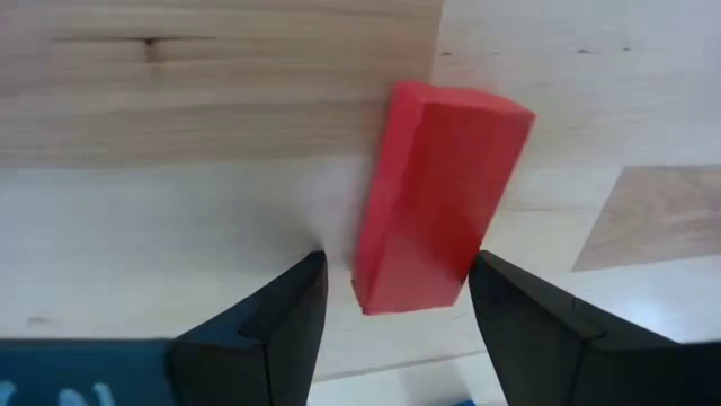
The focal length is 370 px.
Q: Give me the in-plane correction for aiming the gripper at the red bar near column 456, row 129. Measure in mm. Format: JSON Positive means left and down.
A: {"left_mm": -8, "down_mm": -44}
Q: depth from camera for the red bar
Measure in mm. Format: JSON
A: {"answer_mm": 75}
